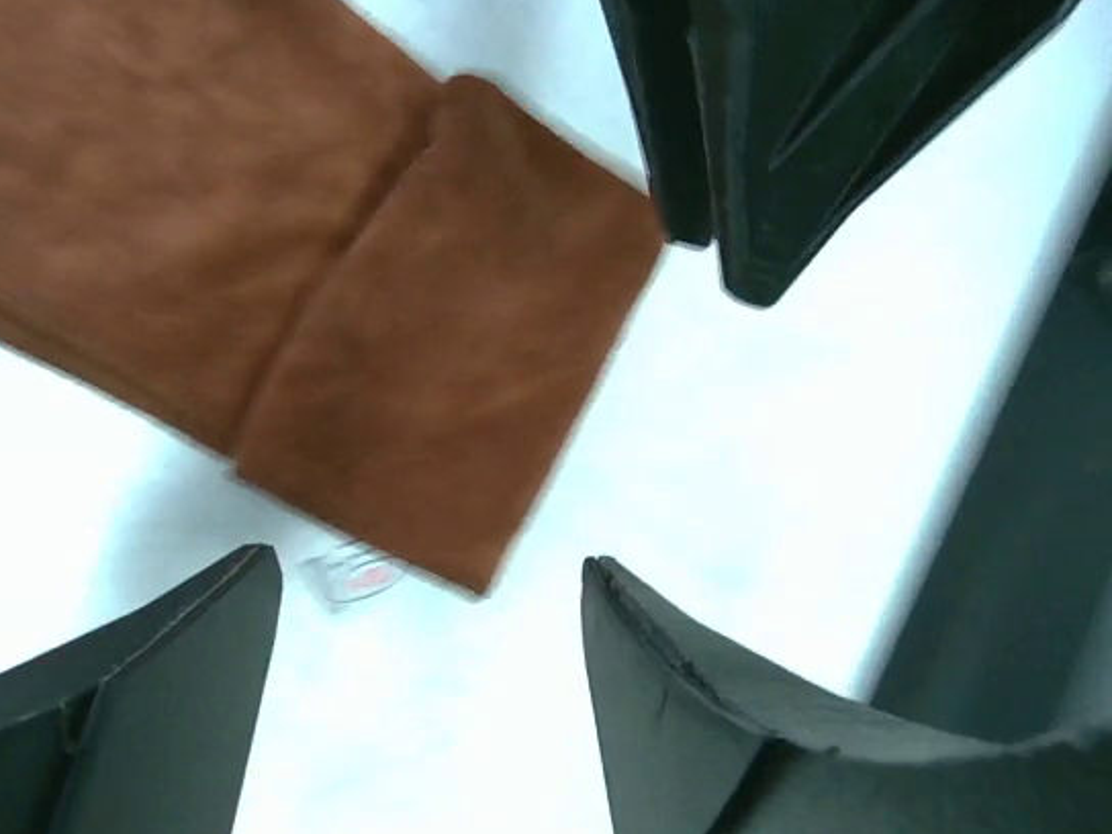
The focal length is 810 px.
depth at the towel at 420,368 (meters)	0.275
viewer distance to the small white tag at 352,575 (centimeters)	27.3
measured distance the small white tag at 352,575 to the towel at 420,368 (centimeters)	7.4
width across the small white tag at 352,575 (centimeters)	2.6
